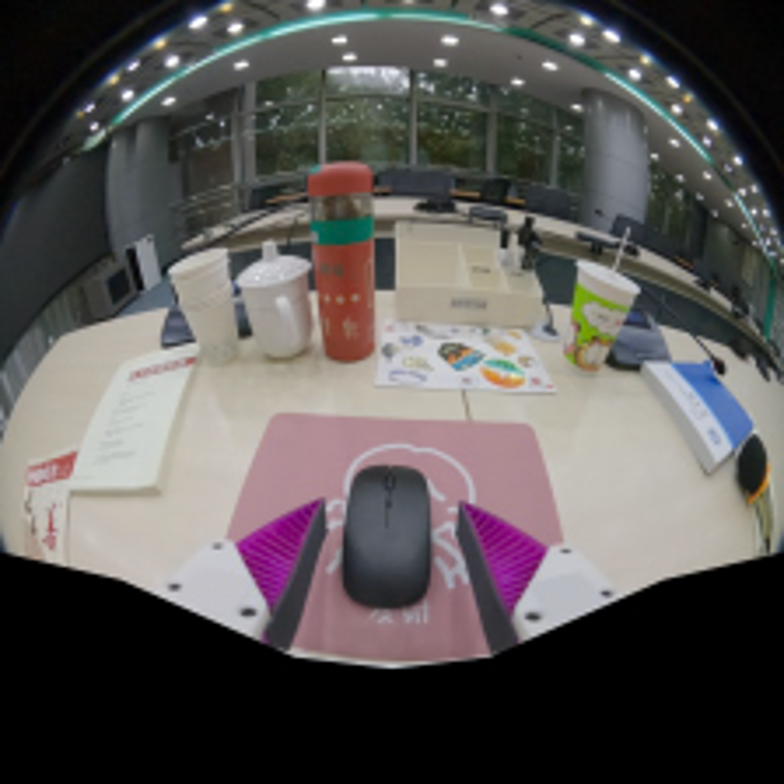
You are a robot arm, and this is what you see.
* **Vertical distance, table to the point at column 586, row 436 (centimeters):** 0.0
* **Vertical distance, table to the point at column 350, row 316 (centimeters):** 6.1
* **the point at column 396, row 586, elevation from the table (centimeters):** 2.5
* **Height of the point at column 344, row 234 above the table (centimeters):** 15.2
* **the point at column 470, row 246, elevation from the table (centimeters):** 9.4
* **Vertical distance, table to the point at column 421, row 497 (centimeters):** 2.7
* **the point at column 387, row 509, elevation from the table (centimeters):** 2.8
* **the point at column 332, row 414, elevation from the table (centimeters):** 0.0
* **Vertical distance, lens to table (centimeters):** 21.6
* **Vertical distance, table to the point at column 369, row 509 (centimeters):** 2.8
